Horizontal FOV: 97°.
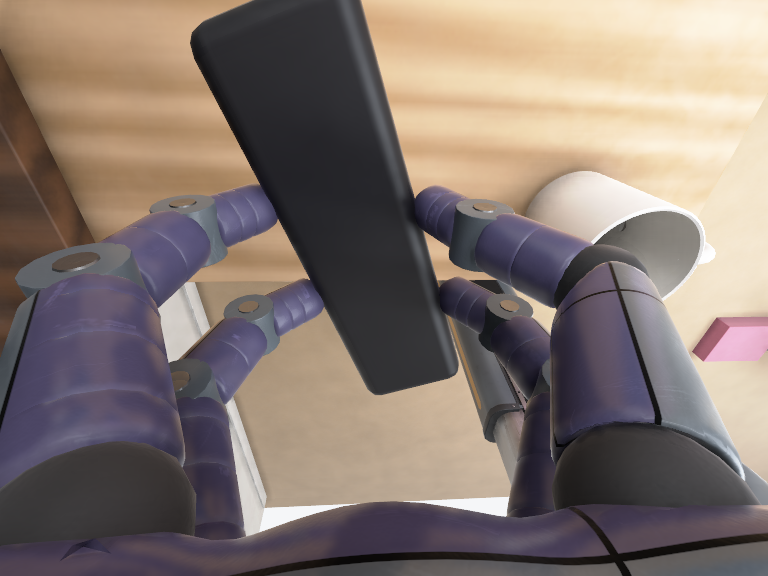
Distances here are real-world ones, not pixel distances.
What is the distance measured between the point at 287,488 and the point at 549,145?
3254mm

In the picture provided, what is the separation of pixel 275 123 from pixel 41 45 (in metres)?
0.250

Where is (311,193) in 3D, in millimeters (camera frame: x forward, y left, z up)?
(126, 27, 35)

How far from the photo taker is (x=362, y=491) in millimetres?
2925

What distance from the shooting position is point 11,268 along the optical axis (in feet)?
0.929

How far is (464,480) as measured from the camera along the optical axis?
9.560 ft

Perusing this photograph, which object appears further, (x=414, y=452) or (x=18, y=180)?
(x=414, y=452)

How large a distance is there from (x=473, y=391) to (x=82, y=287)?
2.851 ft

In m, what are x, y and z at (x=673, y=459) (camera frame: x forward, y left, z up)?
(0.041, -0.035, -0.021)

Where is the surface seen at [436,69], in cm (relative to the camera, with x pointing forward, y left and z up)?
(24.7, -3.8, 15.9)

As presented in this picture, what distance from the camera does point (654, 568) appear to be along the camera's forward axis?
2.9cm

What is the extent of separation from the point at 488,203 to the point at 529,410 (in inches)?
2.71

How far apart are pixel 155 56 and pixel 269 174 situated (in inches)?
7.91

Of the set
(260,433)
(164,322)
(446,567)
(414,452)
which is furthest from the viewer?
(414,452)

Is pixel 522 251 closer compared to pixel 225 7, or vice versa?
pixel 522 251

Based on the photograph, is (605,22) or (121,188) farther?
(121,188)

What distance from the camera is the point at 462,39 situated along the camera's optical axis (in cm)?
23.8

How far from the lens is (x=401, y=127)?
26.7 cm

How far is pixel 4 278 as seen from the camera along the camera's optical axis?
0.288m

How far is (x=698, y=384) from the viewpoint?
0.170 ft

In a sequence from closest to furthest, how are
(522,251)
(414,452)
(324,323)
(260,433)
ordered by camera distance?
(522,251) < (324,323) < (260,433) < (414,452)

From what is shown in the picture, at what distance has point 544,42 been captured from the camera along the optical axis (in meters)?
0.241

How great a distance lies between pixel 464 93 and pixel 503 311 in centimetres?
19.5
